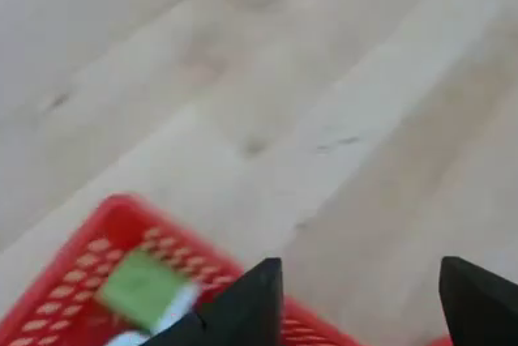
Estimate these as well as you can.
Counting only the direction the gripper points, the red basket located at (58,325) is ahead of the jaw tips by 4.6 centimetres.
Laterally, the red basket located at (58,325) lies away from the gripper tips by 11.8 centimetres to the left.
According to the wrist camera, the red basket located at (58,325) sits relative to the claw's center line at 5.2 centimetres down.
